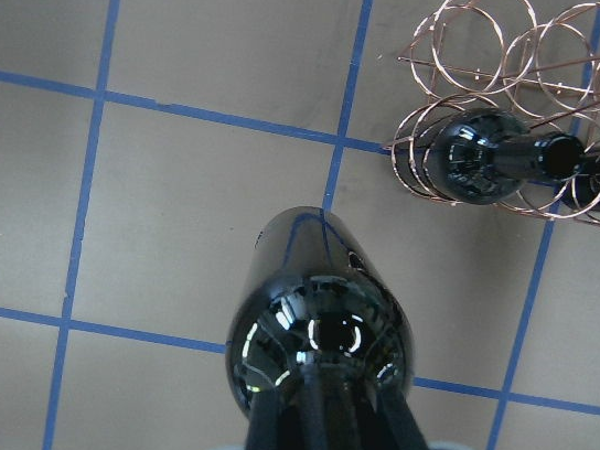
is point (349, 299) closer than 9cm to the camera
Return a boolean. false
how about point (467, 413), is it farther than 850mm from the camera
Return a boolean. false
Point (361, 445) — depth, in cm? 12.2
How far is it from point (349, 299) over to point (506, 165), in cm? 19.2
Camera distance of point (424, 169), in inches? 16.1
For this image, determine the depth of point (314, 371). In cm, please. 15.5
